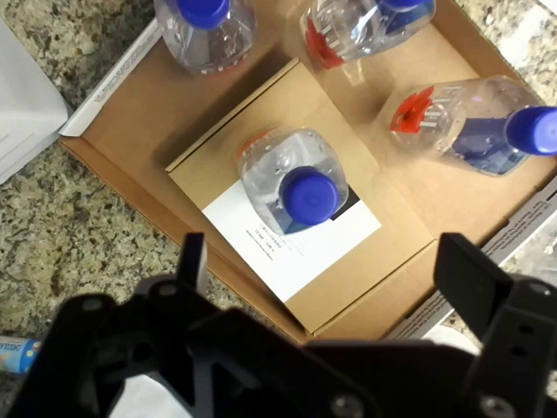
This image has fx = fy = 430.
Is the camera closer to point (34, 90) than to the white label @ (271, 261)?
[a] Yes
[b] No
a
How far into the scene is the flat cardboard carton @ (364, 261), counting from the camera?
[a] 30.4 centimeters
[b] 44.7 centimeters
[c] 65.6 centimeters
b
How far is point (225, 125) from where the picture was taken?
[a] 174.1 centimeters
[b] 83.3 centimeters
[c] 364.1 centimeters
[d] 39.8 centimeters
d
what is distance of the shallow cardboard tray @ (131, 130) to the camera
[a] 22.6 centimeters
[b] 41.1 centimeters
b
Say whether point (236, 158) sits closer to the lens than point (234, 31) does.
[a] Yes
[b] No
b
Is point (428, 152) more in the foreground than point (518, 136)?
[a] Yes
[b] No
b
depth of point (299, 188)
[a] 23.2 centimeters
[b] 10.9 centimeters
a
